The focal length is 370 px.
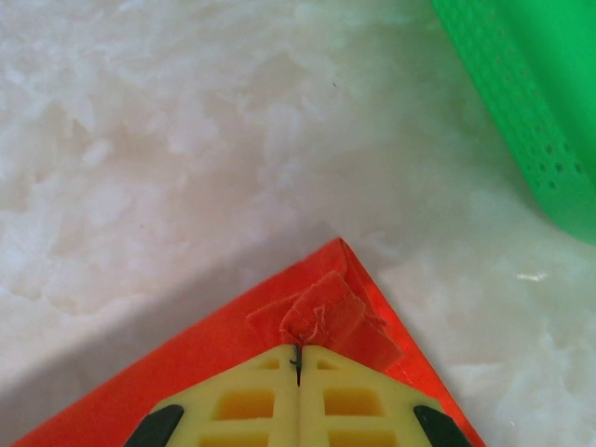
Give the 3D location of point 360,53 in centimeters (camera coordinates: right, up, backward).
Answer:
(3.2, 9.0, -18.8)

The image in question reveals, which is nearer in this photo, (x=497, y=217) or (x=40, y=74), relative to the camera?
(x=497, y=217)

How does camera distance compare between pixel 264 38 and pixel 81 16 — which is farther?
pixel 81 16

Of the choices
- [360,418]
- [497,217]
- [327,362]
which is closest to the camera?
[360,418]

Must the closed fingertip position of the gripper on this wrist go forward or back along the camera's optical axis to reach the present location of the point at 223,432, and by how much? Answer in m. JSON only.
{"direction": "back", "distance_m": 0.035}

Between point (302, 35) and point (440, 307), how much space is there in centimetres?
15.4

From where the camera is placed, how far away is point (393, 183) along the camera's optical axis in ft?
0.57

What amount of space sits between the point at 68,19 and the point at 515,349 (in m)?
0.30

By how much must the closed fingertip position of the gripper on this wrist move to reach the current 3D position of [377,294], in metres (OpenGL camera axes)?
(0.035, 0.005, -0.070)

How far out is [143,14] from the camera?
0.21 metres

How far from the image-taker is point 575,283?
6.07 inches

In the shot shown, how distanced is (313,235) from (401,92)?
0.08 m

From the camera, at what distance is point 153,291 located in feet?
0.59

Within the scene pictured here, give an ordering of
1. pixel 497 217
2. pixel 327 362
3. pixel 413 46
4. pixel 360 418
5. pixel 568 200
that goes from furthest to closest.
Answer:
pixel 413 46
pixel 497 217
pixel 568 200
pixel 327 362
pixel 360 418

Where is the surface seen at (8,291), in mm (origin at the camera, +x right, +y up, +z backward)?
(-152, -34, -191)

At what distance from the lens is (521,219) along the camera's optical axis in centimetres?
16.2

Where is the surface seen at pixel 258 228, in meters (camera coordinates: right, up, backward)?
(-0.019, -0.001, -0.178)

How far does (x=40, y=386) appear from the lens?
178 millimetres

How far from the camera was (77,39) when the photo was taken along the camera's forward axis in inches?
8.49

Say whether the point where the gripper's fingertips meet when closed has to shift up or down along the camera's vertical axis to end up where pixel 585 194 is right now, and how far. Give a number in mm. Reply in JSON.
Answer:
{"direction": "up", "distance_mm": 46}

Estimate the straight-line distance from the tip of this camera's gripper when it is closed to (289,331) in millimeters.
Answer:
18

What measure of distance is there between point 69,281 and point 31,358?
41mm

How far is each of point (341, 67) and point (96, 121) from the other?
0.14m

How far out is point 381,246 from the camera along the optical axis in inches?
6.63

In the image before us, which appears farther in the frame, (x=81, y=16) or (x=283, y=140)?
(x=81, y=16)

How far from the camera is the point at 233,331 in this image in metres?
0.17

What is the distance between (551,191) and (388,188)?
0.211 ft
